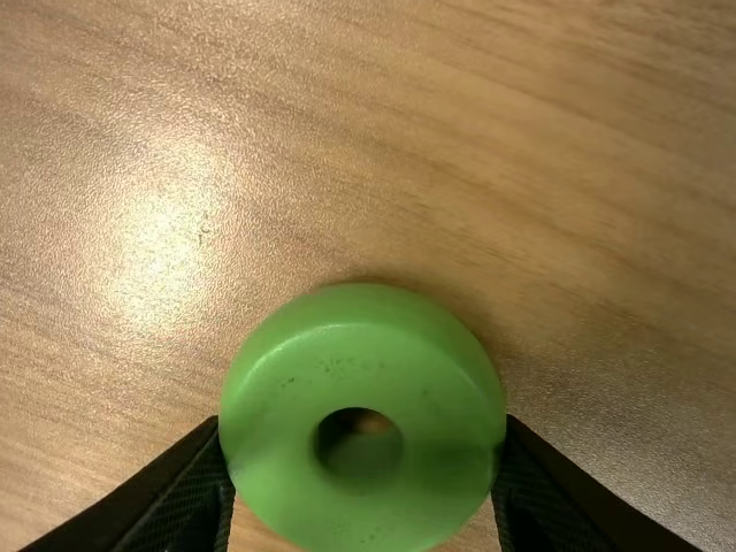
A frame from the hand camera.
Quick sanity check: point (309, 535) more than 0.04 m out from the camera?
Yep.

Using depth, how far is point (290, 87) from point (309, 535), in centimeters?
8.3 cm.

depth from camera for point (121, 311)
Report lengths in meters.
0.096 m.

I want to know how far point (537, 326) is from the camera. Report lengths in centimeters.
8.9 cm.

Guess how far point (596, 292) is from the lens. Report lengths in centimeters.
8.6 cm.

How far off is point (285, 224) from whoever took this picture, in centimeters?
8.8 cm.

